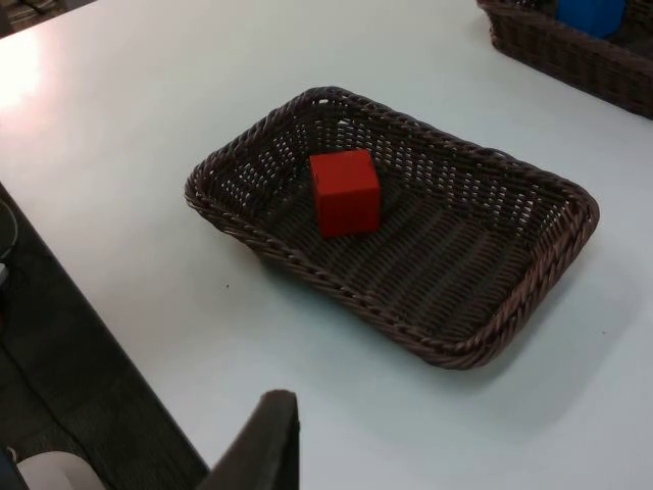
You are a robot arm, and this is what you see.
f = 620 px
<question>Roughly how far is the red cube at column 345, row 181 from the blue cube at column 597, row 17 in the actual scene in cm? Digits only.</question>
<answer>36.7</answer>
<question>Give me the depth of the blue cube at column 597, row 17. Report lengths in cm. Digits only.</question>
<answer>65.6</answer>
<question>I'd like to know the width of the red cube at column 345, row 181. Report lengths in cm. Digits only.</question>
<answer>5.0</answer>
